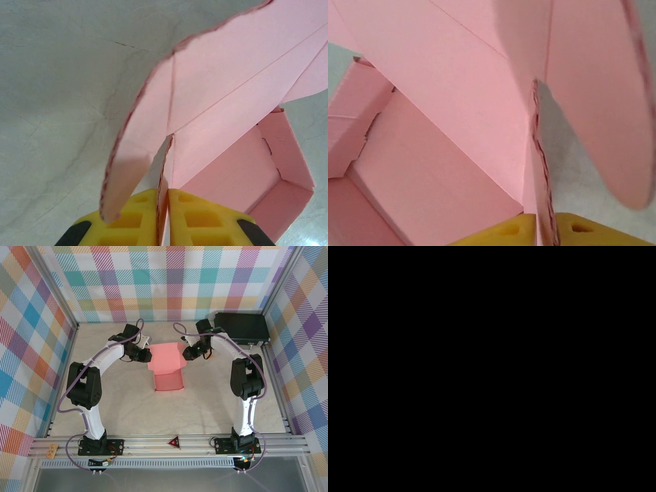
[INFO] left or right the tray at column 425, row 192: left
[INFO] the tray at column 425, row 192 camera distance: 22.7cm
